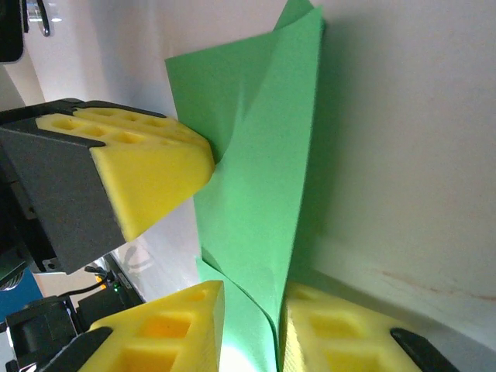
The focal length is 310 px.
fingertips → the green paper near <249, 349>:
7.4 cm
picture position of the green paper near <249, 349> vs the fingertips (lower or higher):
lower
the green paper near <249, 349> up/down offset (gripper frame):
down by 6.8 cm
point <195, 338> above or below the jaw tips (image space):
below
